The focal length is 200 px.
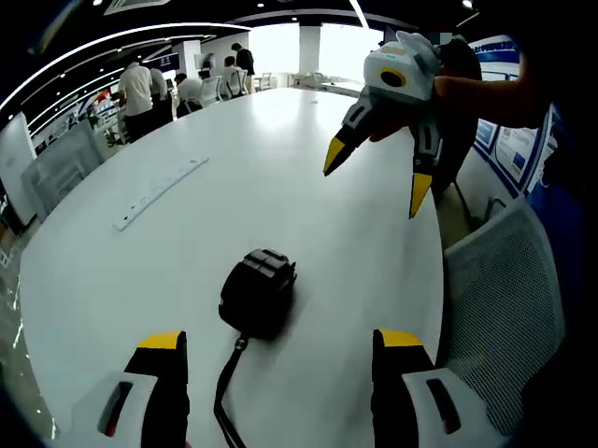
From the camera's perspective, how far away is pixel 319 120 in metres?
0.664

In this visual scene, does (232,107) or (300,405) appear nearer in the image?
(300,405)

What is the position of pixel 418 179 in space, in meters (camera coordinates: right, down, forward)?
(0.137, -0.059, 0.170)

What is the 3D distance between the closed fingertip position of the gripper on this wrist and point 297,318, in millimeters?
103

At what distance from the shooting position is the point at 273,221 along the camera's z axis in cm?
30.6

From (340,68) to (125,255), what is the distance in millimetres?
4799

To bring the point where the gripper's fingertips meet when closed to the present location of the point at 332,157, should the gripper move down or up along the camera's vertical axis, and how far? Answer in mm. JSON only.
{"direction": "up", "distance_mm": 157}

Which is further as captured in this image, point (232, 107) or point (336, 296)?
point (232, 107)

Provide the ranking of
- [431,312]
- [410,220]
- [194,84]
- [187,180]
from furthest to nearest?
1. [194,84]
2. [187,180]
3. [410,220]
4. [431,312]

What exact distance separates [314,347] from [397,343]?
0.133m

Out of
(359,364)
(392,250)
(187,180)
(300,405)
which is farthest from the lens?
(187,180)

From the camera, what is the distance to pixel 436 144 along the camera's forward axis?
0.150 m

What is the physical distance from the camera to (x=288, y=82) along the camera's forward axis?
348.8 cm

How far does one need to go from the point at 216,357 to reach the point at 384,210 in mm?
346

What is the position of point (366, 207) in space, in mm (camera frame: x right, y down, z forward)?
(141, -50, 332)

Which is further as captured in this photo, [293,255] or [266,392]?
[293,255]

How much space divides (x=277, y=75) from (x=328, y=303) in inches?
190.73

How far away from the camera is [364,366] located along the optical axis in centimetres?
17.2

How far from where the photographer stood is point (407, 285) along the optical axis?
234 mm

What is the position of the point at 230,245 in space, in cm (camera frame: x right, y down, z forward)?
(-8.2, 1.3, 27.7)

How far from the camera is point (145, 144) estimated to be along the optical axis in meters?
0.590

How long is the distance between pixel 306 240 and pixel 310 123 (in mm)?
542

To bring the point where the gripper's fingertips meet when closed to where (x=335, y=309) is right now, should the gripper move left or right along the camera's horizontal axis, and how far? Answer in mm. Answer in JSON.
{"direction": "right", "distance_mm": 54}

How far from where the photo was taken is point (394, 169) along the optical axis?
43.5 cm

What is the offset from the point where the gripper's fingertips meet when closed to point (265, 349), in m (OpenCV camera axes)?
(-0.027, 0.064, 0.073)

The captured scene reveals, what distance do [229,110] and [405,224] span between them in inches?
35.86

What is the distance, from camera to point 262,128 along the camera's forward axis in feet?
1.932
